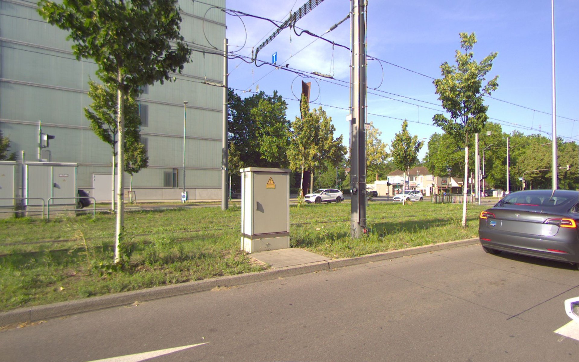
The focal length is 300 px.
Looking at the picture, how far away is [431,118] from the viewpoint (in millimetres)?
10493

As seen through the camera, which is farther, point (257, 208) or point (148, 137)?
point (148, 137)

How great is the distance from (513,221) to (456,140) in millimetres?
5310

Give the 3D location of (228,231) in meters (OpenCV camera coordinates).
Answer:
(-1.90, 1.39, 8.88)

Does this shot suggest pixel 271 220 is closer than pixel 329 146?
Yes

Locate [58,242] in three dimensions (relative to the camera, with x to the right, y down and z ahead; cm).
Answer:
(-582, 141, 739)

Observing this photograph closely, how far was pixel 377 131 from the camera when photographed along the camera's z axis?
4280 cm

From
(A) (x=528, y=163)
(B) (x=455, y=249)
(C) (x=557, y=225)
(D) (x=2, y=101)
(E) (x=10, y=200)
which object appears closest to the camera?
(C) (x=557, y=225)

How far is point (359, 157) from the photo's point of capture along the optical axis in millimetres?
7505

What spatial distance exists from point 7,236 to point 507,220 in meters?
11.9

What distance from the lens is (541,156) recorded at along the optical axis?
6344 cm

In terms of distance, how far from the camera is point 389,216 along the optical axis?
13.4 meters

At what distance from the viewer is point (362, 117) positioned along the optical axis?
7.49 m

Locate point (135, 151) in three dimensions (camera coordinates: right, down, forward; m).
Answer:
(-14.29, -2.76, 27.20)

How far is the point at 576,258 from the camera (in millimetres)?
5129

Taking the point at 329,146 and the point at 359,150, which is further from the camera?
the point at 329,146

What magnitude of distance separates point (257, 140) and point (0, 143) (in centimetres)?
2722

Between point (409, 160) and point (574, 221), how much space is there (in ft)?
65.0

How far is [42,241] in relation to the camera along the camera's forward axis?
7.03 meters

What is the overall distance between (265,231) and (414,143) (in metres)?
20.8

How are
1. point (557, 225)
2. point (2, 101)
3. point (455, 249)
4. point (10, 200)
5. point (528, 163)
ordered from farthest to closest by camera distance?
point (528, 163) → point (2, 101) → point (10, 200) → point (455, 249) → point (557, 225)

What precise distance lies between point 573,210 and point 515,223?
90 centimetres

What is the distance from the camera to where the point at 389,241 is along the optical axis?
6.94 m
